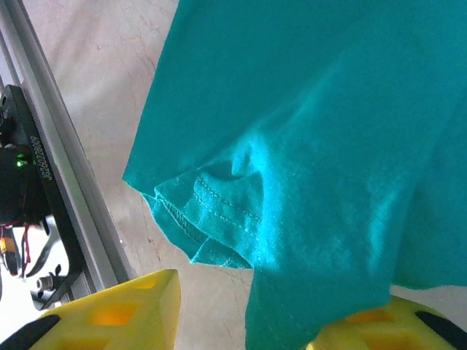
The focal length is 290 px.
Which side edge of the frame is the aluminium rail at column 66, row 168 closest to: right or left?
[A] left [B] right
A
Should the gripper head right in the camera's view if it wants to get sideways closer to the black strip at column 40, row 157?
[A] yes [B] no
B
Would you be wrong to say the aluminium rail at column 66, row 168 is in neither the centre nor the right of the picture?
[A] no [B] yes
A
